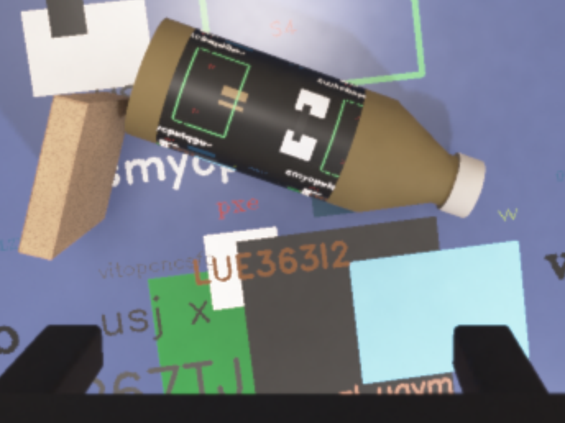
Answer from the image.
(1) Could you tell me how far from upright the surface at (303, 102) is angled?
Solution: 63 degrees.
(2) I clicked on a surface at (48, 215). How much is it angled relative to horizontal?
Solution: 0 degrees.
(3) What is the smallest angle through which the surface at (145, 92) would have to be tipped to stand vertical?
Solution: 78 degrees.
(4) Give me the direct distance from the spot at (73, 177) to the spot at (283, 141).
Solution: 91 mm.
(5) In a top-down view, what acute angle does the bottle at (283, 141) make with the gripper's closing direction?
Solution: 19 degrees.
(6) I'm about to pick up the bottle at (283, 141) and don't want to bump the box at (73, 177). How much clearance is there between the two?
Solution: 7 mm.
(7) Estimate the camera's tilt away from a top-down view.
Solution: 10 degrees.
